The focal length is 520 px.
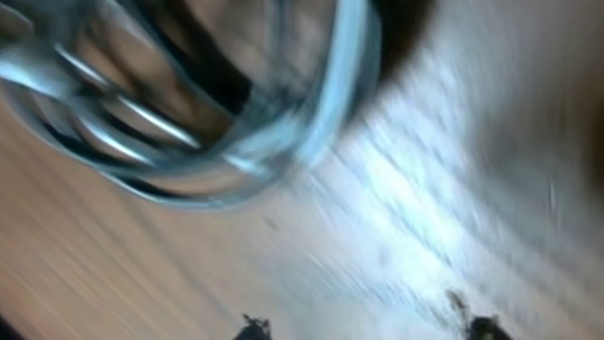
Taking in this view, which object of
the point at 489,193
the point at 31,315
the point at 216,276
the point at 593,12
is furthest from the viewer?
the point at 31,315

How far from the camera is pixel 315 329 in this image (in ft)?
0.552

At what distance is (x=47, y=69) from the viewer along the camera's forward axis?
0.188 m

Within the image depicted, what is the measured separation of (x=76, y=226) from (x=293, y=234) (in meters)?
0.110

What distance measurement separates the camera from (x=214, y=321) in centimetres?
19.5

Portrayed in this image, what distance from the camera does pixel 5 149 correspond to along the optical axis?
0.755ft

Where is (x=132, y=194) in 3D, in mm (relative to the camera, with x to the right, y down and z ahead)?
(-60, 9, 194)

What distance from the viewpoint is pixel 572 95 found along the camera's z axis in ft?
0.338

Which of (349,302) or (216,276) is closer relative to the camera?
(349,302)

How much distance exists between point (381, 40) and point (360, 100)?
16mm

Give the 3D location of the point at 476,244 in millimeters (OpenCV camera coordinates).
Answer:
(44, 19, 127)

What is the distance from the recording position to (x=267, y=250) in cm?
16.7

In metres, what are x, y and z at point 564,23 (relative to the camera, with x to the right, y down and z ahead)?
(0.053, -0.030, 0.100)

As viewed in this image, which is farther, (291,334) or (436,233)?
(291,334)

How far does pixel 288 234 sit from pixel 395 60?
6.5 centimetres

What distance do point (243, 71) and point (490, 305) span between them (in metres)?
0.092

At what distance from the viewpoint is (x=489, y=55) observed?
0.360ft

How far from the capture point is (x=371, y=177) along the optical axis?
0.449 feet

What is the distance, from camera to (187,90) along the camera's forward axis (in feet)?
0.531

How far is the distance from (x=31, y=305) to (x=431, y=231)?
0.728 feet

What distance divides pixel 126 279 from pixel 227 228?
68 mm

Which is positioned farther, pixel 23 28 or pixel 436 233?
pixel 23 28

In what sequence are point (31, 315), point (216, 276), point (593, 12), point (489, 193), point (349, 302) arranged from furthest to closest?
point (31, 315)
point (216, 276)
point (349, 302)
point (489, 193)
point (593, 12)
